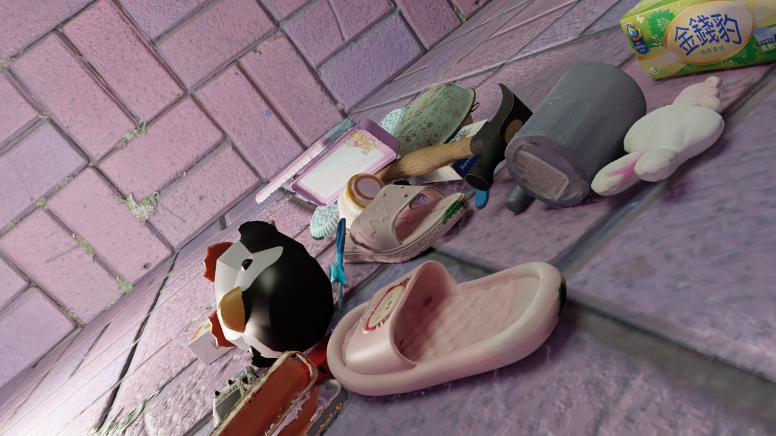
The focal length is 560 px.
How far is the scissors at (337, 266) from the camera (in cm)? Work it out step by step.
Edges: (339, 219), (342, 310)
Real span parallel to the image plane ≈ 10.7 cm
Span in pixels = √((342 − 339)² + (310 − 219)²) = 91 px
Depth = focal length × real span ÷ span in pixels = 560 × 10.7 ÷ 91 = 65.8 cm
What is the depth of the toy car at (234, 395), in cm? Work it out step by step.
Edges: (254, 369), (213, 419)
Real span parallel to the image plane ≈ 6.5 cm
Span in pixels = √((254 − 213)² + (419 − 369)²) = 65 px
Depth = focal length × real span ÷ span in pixels = 560 × 6.5 ÷ 65 = 56.0 cm
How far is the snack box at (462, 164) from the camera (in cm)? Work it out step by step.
Edges: (486, 119), (429, 183)
Real span parallel to the image plane ≈ 11.8 cm
Span in pixels = √((486 − 429)² + (183 − 119)²) = 86 px
Depth = focal length × real span ÷ span in pixels = 560 × 11.8 ÷ 86 = 76.8 cm
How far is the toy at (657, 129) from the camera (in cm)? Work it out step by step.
Edges: (593, 190), (720, 99)
Real span parallel to the image plane ≈ 11.9 cm
Span in pixels = √((720 − 593)² + (190 − 99)²) = 156 px
Depth = focal length × real span ÷ span in pixels = 560 × 11.9 ÷ 156 = 42.7 cm
